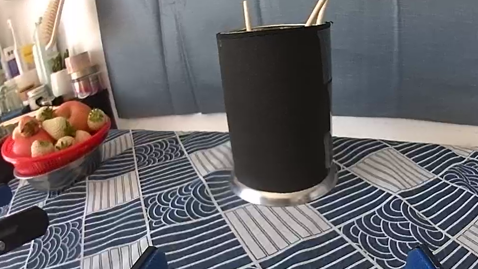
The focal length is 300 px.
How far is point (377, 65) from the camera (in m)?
0.405
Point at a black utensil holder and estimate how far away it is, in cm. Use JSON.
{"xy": [279, 109], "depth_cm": 24.9}
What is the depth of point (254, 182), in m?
0.292
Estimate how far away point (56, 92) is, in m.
0.534
